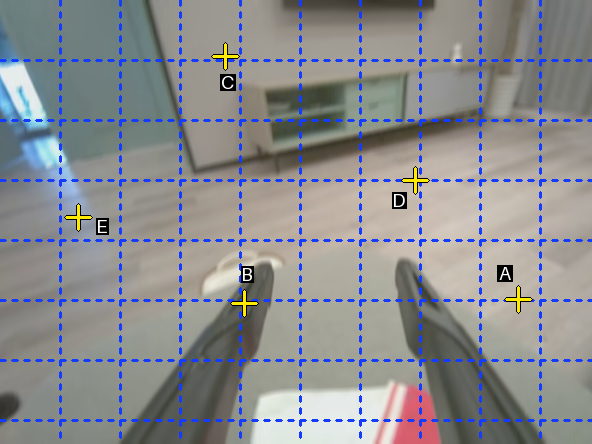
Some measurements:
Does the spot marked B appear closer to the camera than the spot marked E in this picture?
Yes.
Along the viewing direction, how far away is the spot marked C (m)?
1.89 m.
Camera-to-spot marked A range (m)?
0.80 m.
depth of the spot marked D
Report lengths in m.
1.65 m.
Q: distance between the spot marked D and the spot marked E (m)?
1.81 m.
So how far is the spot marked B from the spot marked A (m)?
0.99 m.
